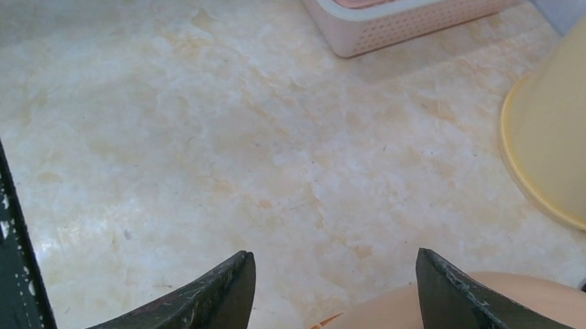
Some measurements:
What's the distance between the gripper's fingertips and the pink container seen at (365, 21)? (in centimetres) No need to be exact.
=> 33
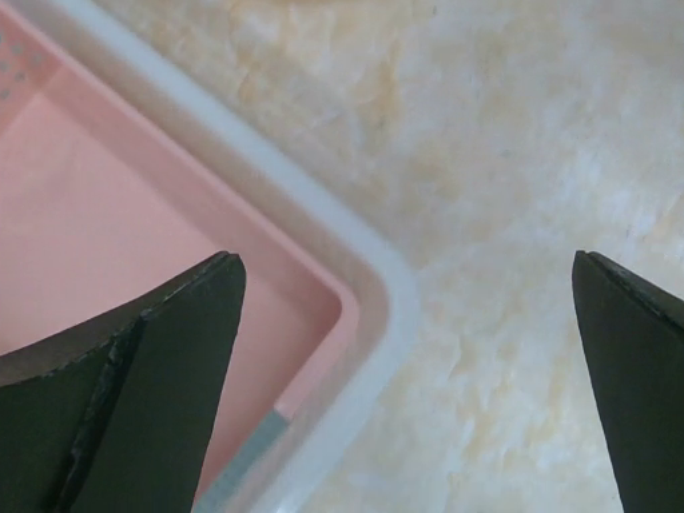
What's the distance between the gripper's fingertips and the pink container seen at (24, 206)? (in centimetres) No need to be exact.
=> 35
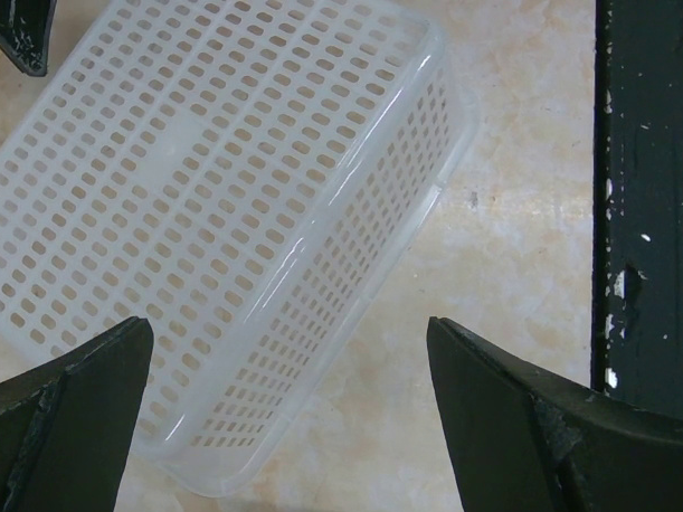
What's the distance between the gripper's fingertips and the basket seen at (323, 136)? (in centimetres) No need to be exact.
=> 14
